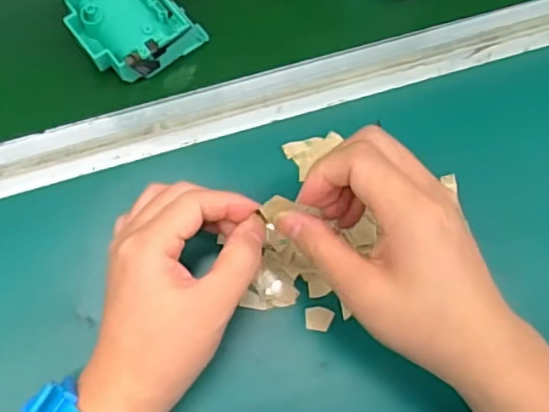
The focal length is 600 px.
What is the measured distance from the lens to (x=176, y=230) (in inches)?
11.96

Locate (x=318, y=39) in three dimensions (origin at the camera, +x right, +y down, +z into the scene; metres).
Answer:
(0.032, -0.129, 0.462)

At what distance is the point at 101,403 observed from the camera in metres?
0.292

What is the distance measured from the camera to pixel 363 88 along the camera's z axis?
427 mm

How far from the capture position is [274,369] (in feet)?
1.233

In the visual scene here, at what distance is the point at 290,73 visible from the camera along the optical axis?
0.424 m

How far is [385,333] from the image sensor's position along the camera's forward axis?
298 millimetres

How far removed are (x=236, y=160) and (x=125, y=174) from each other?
2.99 inches

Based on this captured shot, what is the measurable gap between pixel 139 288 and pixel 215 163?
13.7cm

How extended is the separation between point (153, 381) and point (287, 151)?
0.587 feet

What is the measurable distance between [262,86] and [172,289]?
18.1 cm

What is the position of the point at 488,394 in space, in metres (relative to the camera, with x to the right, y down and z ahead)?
(0.100, 0.089, 0.303)

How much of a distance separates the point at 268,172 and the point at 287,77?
6.9 cm

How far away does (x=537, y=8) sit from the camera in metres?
0.452

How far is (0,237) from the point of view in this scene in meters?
0.368

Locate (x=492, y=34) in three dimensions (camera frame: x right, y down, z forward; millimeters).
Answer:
(153, -124, 444)

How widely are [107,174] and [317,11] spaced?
0.661 ft

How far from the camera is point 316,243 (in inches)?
12.32
